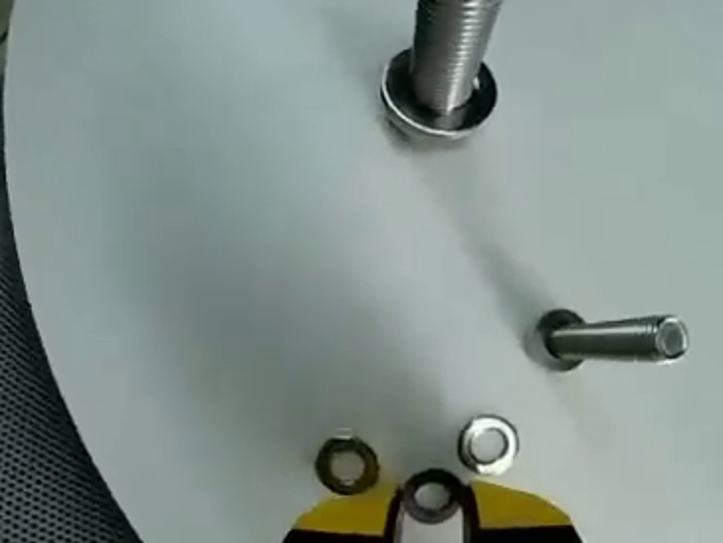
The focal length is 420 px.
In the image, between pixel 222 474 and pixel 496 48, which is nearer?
pixel 222 474

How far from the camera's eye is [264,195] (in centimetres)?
13.7

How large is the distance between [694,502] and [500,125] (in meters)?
0.168

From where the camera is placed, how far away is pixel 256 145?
140mm

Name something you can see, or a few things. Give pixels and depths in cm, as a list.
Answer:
- white desk (203, 183): 13.9 cm

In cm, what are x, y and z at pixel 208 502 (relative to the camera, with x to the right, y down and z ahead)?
(-5.4, 7.6, 12.0)

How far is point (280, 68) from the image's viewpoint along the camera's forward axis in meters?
0.145

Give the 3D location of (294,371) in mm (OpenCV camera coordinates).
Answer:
(-21, 31, 126)

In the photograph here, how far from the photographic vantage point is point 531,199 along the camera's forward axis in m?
0.132

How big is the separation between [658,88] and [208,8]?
0.202 m

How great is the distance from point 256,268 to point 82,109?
0.402 ft

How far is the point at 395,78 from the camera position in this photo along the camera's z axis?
122 millimetres

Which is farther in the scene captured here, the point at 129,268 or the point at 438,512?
the point at 129,268

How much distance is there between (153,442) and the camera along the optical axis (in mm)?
125

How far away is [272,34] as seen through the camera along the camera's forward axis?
0.149 m

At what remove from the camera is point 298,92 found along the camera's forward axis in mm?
143

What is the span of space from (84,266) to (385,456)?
5.15 inches

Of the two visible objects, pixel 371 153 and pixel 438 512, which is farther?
pixel 371 153
